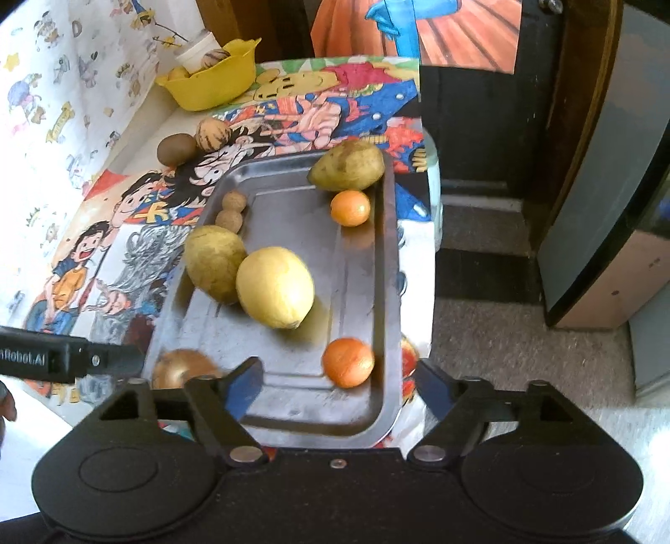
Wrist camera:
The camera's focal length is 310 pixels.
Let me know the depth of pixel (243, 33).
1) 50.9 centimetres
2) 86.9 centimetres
1)
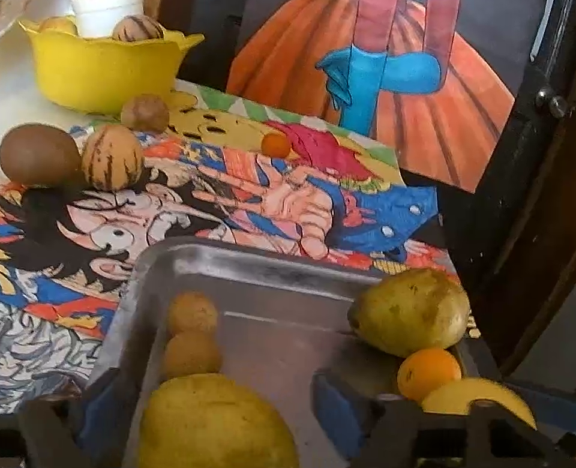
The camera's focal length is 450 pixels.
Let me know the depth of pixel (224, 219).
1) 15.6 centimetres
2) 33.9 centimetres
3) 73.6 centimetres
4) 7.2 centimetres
2)
